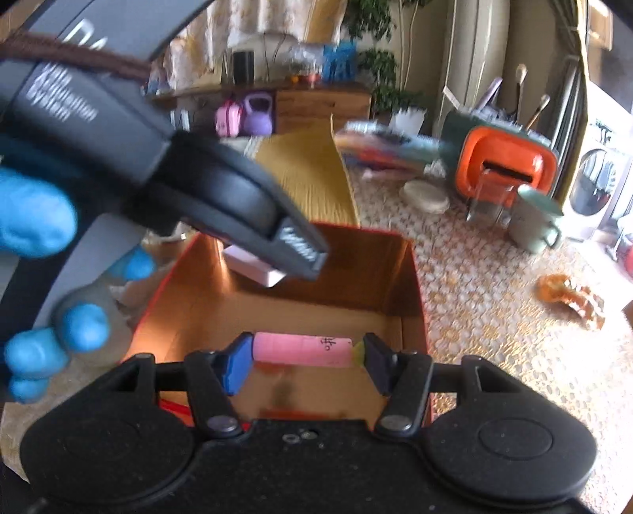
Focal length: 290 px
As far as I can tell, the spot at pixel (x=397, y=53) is 1258 mm from the camera.
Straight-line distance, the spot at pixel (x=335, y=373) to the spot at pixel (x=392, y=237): 124 mm.
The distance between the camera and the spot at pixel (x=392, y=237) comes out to 249 mm.
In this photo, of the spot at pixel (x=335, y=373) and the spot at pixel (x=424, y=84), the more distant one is the spot at pixel (x=424, y=84).
